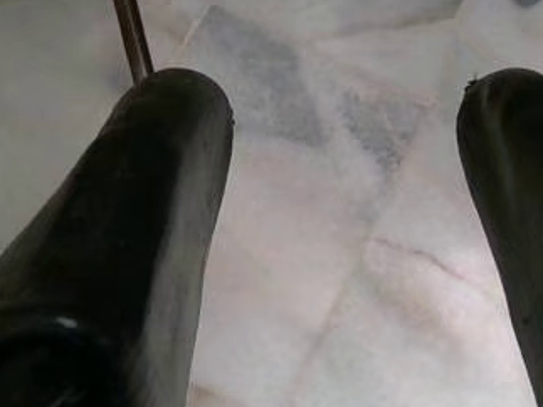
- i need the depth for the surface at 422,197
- The distance between the lens and the surface at 422,197 is 67.7 centimetres.
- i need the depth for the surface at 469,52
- The distance between the lens and the surface at 469,52 is 70.9 centimetres.
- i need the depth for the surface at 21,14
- The distance between the lens and the surface at 21,14 is 76.5 centimetres.
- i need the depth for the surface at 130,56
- The distance between the lens and the surface at 130,56 is 61.9 centimetres.
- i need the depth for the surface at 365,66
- The distance between the lens and the surface at 365,66 is 71.1 centimetres.
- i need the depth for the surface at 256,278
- The distance between the lens and the surface at 256,278 is 67.0 centimetres.
